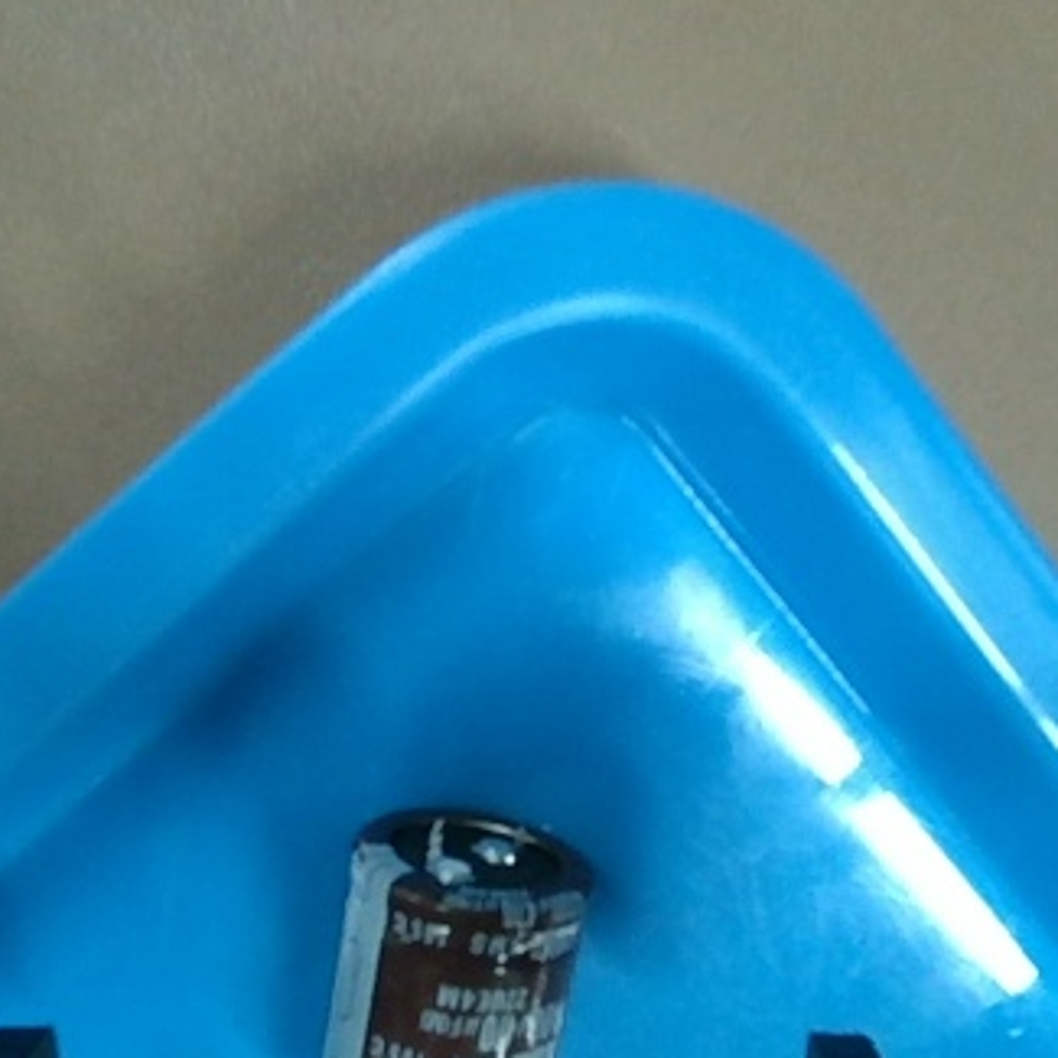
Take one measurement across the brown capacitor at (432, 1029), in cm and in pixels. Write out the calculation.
Actual size ≈ 2.8 cm
Edges: (331, 1014), (559, 1048)
Apparent size = sqrt((559 - 331)^2 + (1048 - 1014)^2) = 231 px
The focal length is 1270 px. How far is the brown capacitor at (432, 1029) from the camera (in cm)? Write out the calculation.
Depth = focal length * actual size / apparent size = 1270 * 2.8 / 231 = 15.4 cm
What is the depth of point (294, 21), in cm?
14.9
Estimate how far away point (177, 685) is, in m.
0.157
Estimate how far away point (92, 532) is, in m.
0.129
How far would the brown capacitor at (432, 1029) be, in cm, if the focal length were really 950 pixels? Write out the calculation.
Depth = focal length * actual size / apparent size = 950 * 2.8 / 231 = 11.5 cm
